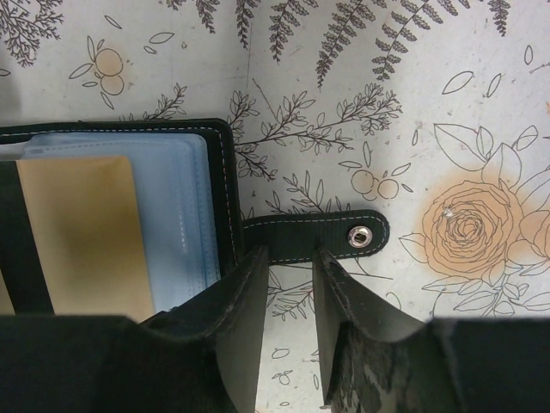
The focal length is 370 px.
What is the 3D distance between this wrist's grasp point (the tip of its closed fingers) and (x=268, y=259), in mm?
9

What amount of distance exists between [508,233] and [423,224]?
0.035m

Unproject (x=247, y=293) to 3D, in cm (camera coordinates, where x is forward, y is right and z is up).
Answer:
(9.6, -0.7, -2.3)

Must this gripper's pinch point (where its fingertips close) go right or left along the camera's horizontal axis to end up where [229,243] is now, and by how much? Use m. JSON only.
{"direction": "left", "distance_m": 0.023}

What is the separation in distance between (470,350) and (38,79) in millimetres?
165

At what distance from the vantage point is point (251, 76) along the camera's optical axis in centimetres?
13.7

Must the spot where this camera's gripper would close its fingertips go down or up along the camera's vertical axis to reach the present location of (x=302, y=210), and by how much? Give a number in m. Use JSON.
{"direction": "up", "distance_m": 0.018}

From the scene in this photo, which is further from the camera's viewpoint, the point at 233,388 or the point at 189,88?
the point at 189,88

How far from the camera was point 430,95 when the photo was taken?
135 mm

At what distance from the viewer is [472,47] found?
0.130 metres

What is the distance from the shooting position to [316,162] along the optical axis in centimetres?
14.3

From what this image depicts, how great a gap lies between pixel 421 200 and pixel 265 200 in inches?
2.42

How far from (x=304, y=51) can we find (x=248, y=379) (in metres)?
0.110

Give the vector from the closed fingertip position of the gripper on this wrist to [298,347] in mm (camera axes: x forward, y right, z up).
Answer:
(15, 5, -42)

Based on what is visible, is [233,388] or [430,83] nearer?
[233,388]

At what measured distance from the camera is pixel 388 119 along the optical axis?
5.42 inches

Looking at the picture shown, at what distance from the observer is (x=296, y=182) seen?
14.6 cm

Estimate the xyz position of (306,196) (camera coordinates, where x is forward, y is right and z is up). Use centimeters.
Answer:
(14.7, 1.3, 0.4)

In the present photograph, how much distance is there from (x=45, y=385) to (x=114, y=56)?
13.4cm

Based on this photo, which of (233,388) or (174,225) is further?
(174,225)

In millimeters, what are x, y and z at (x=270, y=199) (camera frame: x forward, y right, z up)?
(148, -2, 3)

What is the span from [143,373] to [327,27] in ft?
0.416

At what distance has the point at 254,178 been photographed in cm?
14.6

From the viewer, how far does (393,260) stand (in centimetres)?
15.1

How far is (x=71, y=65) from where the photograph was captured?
5.52 inches
